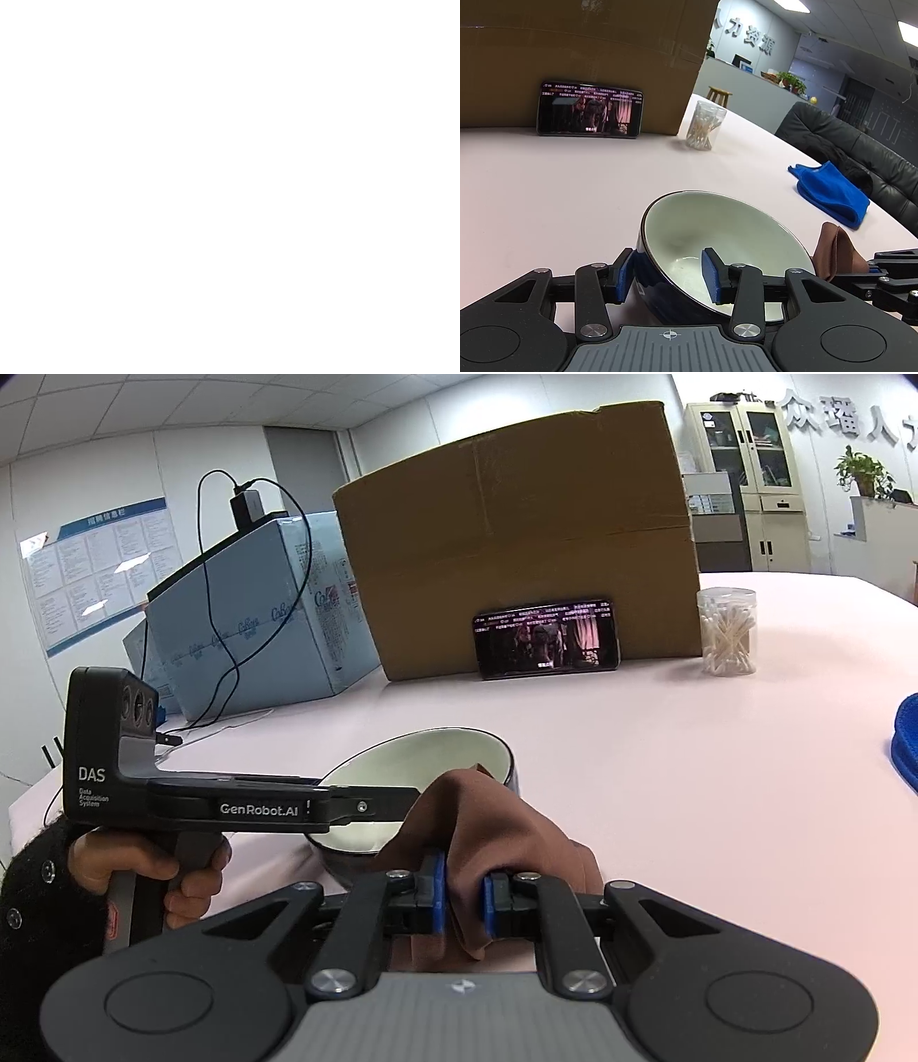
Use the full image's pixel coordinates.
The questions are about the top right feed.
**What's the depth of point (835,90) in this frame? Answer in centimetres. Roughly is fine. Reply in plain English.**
From the viewpoint of this photo, point (835,90) is 519 cm away.

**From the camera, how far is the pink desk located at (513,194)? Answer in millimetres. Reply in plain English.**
The pink desk located at (513,194) is at a depth of 197 mm.

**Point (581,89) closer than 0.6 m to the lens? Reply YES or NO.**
YES.

